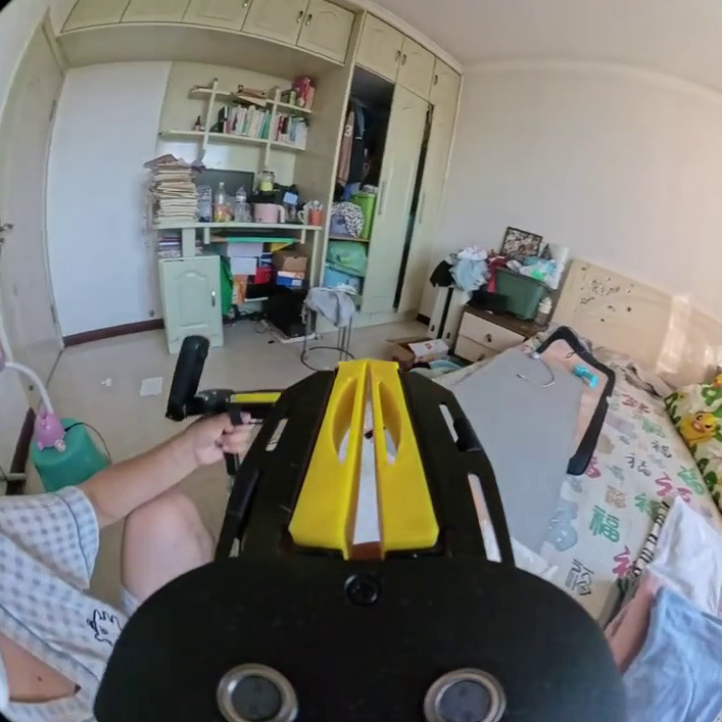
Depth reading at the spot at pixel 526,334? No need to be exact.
The spot at pixel 526,334 is at a depth of 182 centimetres.

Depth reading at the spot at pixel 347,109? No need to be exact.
The spot at pixel 347,109 is at a depth of 183 centimetres.

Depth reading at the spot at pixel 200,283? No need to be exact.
The spot at pixel 200,283 is at a depth of 179 centimetres.

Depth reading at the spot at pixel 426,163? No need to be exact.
The spot at pixel 426,163 is at a depth of 237 centimetres.

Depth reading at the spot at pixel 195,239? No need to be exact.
The spot at pixel 195,239 is at a depth of 170 centimetres.

